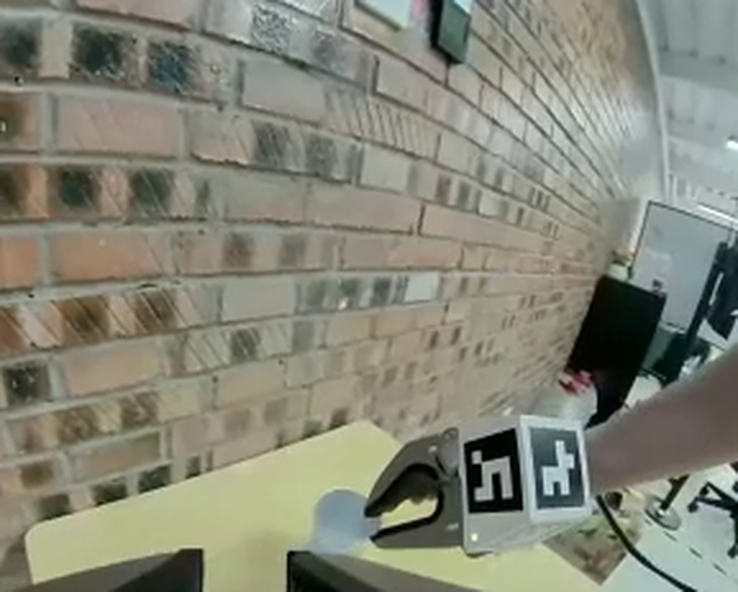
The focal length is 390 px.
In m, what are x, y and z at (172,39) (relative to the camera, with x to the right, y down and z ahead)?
(-0.157, -0.241, 0.297)

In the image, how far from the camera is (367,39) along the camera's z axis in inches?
18.76

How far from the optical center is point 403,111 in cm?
56.6

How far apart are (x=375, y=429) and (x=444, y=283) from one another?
32.0 cm

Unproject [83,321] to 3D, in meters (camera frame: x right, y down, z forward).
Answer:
(-0.263, 0.016, 0.296)

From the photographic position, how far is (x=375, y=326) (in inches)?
26.71

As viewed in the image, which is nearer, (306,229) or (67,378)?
(67,378)

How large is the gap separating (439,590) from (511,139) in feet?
3.078

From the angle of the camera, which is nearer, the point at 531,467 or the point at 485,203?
the point at 531,467

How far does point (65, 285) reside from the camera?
27.6 cm

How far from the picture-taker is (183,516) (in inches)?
15.19

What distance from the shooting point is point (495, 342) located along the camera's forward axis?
3.950 feet

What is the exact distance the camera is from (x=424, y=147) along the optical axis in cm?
62.8

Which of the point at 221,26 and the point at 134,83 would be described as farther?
the point at 221,26

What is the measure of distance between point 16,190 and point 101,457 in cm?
30.4

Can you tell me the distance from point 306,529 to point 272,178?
16.93 inches

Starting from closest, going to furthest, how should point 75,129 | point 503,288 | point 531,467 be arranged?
point 531,467 < point 75,129 < point 503,288

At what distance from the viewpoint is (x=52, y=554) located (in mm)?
259

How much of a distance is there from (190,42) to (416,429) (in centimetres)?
92.9

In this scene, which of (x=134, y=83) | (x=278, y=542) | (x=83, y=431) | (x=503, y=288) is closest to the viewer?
(x=134, y=83)

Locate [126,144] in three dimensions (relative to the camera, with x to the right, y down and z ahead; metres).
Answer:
(-0.201, -0.143, 0.292)

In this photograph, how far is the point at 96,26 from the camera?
0.795 ft

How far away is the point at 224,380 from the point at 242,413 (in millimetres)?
72
